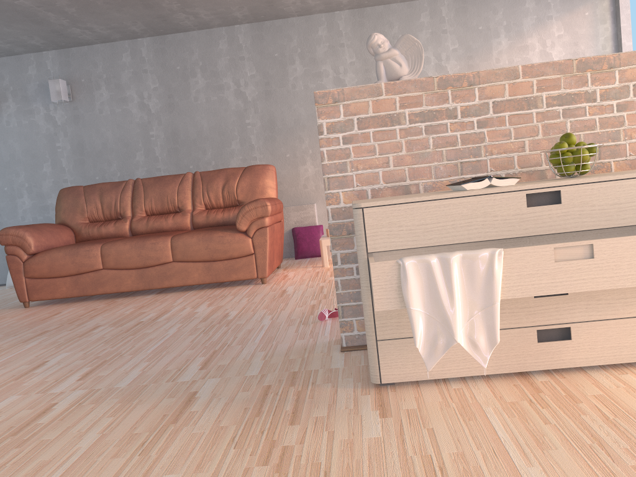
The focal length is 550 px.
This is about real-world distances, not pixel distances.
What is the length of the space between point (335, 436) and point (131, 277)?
316 cm

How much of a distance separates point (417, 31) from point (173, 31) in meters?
2.53

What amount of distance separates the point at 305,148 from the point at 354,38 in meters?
1.24

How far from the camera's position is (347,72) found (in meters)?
5.72

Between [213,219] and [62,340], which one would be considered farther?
[213,219]

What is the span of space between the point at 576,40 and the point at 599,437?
17.2 feet

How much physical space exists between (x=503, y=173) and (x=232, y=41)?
4.35 m

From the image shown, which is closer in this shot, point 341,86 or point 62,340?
point 62,340

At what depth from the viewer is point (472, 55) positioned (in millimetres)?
5623

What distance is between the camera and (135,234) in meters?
4.86

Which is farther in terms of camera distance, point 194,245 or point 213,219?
point 213,219

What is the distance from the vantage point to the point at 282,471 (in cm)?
134

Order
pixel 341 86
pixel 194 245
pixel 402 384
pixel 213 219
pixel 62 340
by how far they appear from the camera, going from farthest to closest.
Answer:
pixel 341 86 > pixel 213 219 > pixel 194 245 > pixel 62 340 > pixel 402 384

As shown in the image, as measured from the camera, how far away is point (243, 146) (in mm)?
5862

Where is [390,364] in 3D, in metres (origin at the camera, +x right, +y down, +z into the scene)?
(0.24, 0.41, 1.79)

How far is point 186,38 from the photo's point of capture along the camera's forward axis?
19.0 ft

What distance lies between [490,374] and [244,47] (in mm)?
4864

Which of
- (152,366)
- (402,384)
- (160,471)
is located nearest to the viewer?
(160,471)

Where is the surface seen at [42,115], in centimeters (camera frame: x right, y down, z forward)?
(-299, -133, 598)

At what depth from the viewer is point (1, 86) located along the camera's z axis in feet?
19.6

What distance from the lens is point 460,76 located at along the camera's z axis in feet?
6.99

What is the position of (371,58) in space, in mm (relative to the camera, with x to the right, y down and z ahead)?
(549, -1858, 5691)

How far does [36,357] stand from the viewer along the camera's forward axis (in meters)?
2.74
